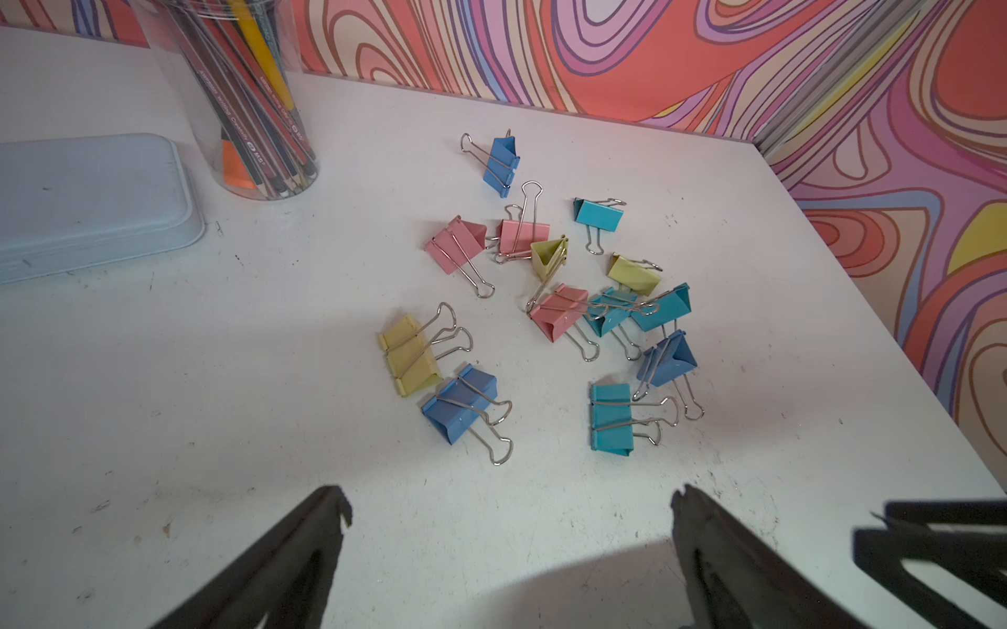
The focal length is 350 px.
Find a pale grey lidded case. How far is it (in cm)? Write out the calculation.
Position in the image: (93, 202)
Endpoints: (94, 136), (103, 264)
Size in pixels = √((103 − 94)² + (264 − 136)²) = 128 px
Physical size ≈ 9.1 cm
Depth = focal length × physical size / size in pixels = 350 × 9.1 / 128 = 24.9 cm
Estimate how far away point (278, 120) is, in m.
0.272
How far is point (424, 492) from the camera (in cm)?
23.9
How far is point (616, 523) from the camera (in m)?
0.267
